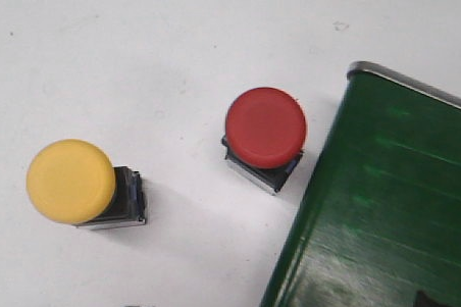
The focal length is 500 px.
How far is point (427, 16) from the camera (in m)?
0.323
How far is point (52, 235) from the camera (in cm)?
29.7
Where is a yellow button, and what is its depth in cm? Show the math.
Location: (71, 178)
Endpoints: (27, 182), (114, 182)
Size in the image = 114 - 27 = 87 px
Real size ≈ 3.8 cm
Distance from the camera = focal length · real size / size in the image = 500 · 3.8 / 87 = 21.8 cm
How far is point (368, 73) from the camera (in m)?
0.244
